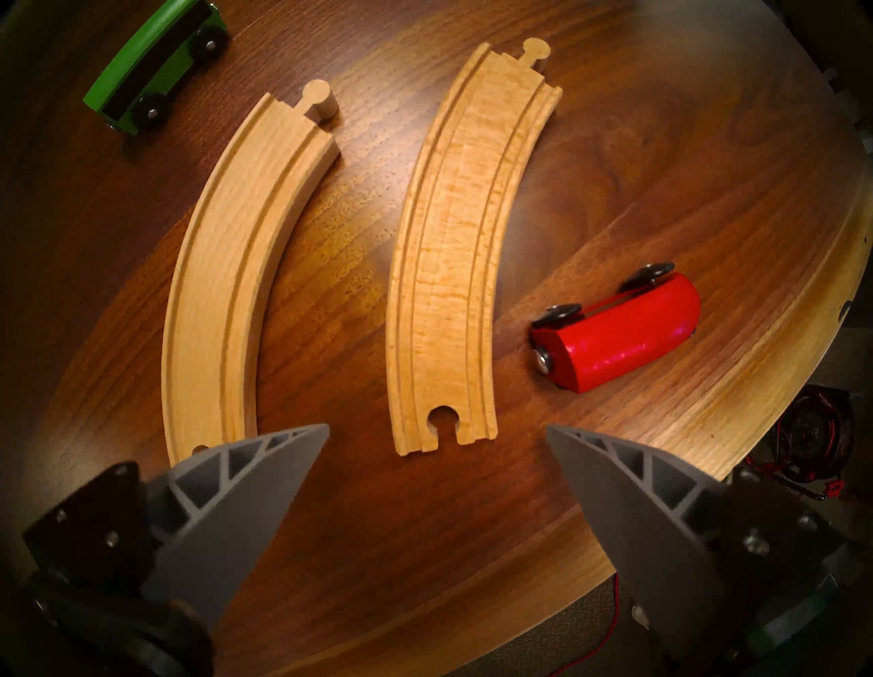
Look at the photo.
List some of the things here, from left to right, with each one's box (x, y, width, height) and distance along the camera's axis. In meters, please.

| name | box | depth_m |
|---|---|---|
| wooden train track | [162, 80, 177, 385] | 0.121 |
| wooden train track | [386, 38, 176, 418] | 0.120 |
| red toy train car | [529, 263, 171, 130] | 0.097 |

